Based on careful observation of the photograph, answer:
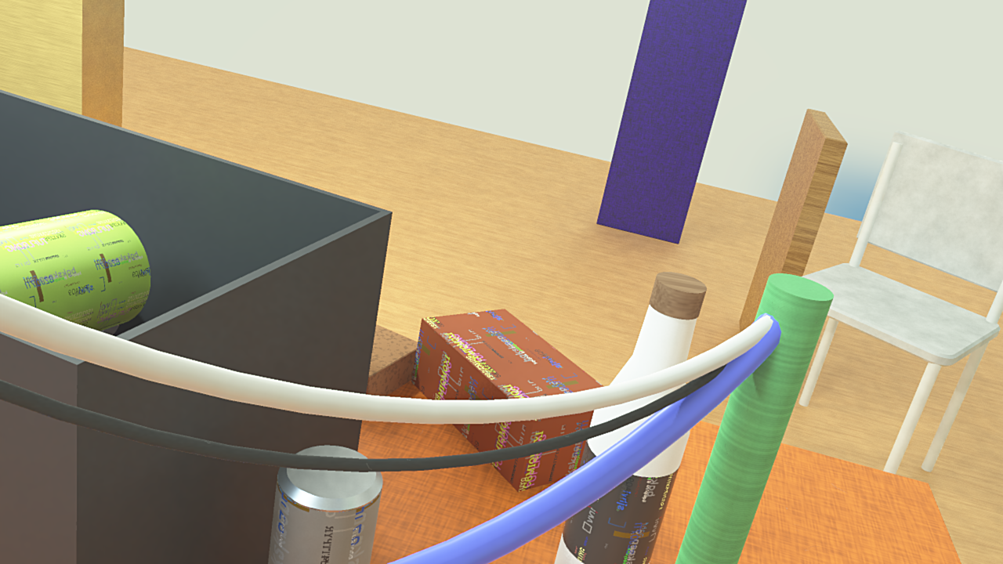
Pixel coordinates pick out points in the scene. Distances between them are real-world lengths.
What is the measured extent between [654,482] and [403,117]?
4824 millimetres

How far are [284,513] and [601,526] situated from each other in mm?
208

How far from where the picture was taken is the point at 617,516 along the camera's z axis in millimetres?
544

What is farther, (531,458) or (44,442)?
(531,458)

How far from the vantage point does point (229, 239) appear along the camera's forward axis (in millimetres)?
616

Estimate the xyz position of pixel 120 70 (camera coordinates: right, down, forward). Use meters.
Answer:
(-0.958, -0.531, 2.222)

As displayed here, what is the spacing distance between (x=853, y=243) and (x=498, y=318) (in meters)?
4.08

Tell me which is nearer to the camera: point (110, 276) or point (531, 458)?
point (110, 276)

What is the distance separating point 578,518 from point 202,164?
0.35 metres

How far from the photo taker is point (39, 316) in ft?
0.53

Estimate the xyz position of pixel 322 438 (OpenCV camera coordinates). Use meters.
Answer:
(-0.116, 0.101, 0.574)

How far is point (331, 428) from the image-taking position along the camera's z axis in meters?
0.58

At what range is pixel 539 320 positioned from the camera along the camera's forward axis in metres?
2.89

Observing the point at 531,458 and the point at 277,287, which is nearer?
the point at 277,287

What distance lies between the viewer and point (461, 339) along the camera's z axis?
76.5 cm

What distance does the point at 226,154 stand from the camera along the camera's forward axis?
12.782 feet

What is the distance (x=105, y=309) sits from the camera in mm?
547
